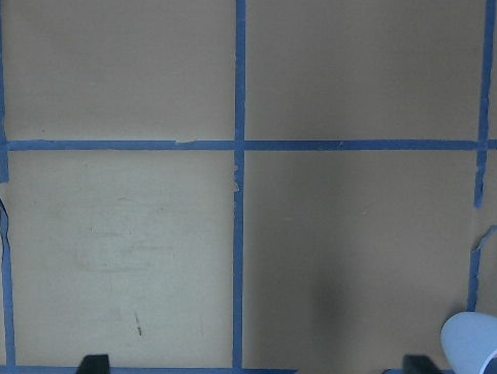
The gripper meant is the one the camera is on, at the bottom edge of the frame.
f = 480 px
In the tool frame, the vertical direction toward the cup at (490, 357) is down.
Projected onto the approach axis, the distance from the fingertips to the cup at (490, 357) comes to 21.9 cm.
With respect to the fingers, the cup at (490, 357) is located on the right.
